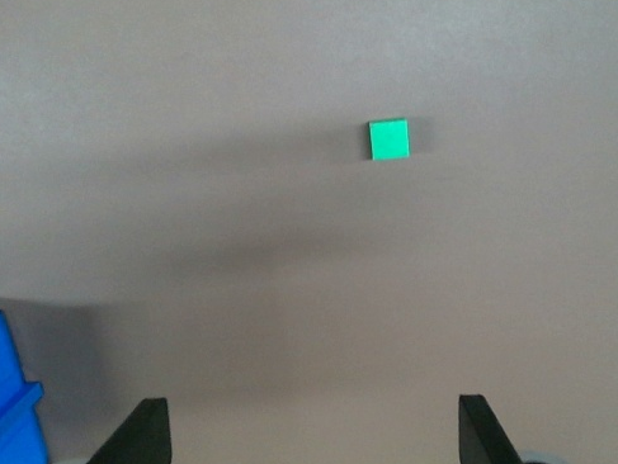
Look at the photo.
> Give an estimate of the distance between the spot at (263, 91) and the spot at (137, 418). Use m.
Approximately 0.394 m.
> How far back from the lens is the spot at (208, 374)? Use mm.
Close to 593 mm.
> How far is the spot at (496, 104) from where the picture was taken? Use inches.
18.2 in.
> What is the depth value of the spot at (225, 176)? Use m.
Maybe 0.516 m.
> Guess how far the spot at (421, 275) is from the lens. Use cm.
52.6 cm, roughly.
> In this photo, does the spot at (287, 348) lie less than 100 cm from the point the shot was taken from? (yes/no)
Yes
